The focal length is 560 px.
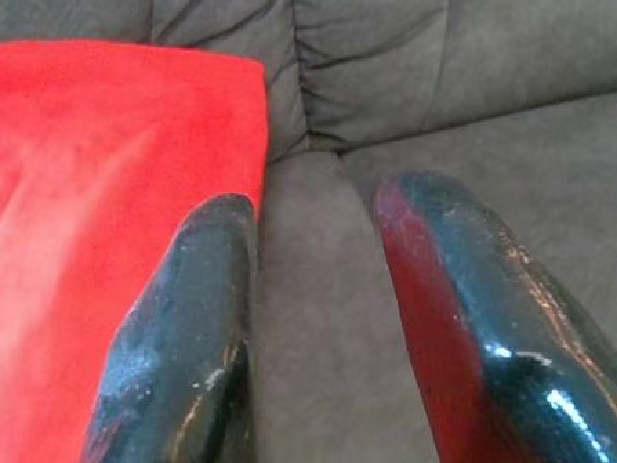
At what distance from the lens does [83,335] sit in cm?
27.8

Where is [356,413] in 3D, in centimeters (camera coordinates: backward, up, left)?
(-34.9, -11.2, -2.9)

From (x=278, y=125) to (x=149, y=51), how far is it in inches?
5.79

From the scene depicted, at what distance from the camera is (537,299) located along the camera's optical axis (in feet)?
0.207

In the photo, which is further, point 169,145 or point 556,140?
point 556,140

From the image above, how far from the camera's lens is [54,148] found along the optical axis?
0.384 metres

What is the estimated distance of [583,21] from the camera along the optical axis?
0.542 metres

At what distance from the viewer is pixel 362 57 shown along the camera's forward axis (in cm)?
53.9

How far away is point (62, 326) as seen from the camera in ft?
0.921

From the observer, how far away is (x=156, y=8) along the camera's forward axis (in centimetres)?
47.9

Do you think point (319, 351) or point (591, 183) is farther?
point (591, 183)

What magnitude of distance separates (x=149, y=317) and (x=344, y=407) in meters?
0.308

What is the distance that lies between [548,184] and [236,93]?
272 millimetres

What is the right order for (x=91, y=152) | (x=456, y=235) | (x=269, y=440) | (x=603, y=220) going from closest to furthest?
(x=456, y=235), (x=269, y=440), (x=91, y=152), (x=603, y=220)

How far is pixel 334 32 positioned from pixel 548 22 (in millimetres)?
199

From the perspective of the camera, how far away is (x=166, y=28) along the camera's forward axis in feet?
1.601

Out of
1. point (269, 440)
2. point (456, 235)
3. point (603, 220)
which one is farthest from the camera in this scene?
point (603, 220)

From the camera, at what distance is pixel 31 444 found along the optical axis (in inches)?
9.42

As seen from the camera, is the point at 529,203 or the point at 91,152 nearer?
the point at 91,152

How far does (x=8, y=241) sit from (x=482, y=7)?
0.449 m

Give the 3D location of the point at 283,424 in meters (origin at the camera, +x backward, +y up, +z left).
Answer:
(-0.341, -0.118, 0.016)

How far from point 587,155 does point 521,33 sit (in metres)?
0.132

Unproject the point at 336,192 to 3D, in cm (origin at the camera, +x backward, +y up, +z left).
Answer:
(-52.7, 3.6, -2.5)
